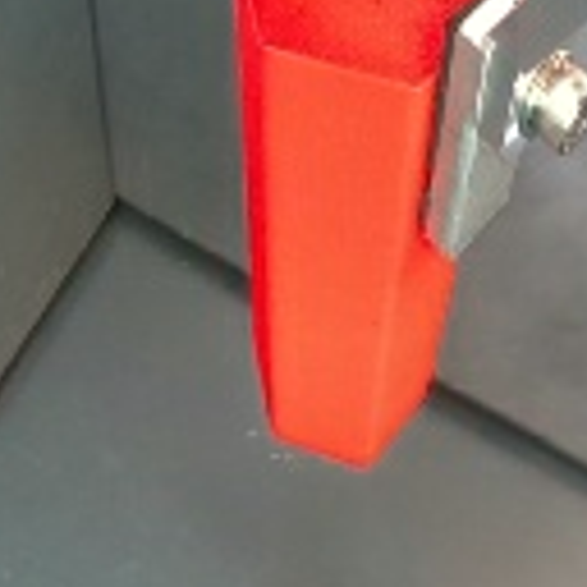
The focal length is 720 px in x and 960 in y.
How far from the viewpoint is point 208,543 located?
313 millimetres

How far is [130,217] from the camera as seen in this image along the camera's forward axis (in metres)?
0.39

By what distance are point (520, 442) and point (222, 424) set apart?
0.14 m

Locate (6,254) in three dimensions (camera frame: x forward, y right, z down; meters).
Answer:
(0.339, -0.133, -0.014)

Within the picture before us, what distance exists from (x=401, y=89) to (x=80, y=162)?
288mm

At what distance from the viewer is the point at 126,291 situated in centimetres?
36.8

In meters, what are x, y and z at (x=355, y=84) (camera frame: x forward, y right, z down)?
(0.112, 0.010, -0.025)

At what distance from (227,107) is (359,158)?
0.25m

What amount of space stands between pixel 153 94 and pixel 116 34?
3.1cm

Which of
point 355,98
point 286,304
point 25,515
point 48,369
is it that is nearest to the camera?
point 355,98

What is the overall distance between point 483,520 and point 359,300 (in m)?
0.21

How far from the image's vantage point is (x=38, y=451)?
329 millimetres

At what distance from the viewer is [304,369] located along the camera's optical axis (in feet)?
0.51

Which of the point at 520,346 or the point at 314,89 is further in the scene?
the point at 520,346

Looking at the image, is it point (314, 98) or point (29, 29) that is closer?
point (314, 98)

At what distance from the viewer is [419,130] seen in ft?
0.37

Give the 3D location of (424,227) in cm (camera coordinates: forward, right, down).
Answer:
(12.7, 2.3, -0.9)

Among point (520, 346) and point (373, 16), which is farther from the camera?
point (520, 346)

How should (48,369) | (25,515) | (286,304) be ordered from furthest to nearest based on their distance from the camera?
(48,369) > (25,515) > (286,304)

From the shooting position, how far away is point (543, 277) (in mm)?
322

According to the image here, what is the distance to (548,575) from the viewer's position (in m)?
0.31

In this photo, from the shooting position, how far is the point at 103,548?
1.018 feet
